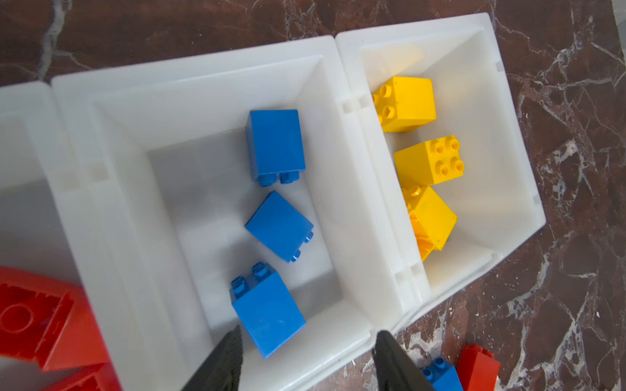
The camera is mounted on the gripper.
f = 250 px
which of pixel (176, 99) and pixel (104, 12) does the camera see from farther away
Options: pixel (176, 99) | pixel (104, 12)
pixel (104, 12)
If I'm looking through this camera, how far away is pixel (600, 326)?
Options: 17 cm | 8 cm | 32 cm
32 cm
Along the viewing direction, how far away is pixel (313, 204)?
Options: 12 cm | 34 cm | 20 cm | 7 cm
20 cm
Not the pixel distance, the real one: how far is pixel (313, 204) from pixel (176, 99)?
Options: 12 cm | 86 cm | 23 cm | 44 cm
12 cm
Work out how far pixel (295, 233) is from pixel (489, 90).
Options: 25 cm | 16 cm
16 cm
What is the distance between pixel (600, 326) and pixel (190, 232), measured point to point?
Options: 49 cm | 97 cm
49 cm
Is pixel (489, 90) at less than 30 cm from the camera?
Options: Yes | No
Yes
